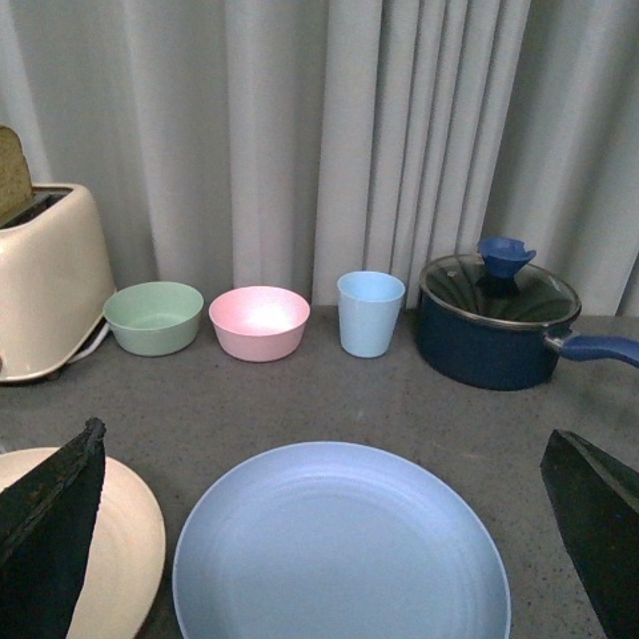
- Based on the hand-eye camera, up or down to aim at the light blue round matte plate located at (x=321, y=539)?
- down
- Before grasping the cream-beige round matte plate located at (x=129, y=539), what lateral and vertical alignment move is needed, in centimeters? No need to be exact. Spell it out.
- left by twelve centimetres; down by twenty-six centimetres
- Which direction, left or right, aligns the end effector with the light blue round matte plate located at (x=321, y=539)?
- right
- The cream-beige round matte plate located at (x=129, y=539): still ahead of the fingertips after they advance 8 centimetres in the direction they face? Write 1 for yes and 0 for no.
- 1
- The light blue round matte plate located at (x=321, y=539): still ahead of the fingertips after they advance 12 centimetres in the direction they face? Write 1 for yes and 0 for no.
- 1
